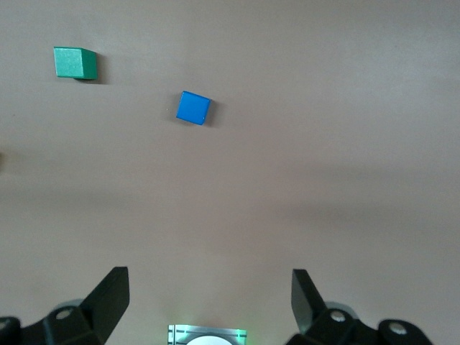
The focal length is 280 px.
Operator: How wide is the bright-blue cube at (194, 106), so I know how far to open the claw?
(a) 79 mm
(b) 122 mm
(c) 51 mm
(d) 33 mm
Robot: c
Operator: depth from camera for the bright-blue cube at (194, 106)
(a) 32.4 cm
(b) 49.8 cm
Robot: b
